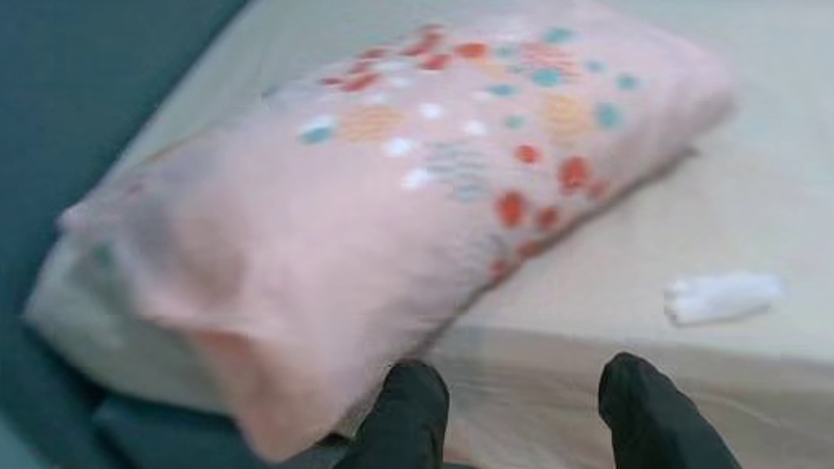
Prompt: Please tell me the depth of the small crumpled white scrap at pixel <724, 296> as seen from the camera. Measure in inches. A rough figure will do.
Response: 24

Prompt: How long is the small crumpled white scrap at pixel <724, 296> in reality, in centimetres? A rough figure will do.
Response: 11

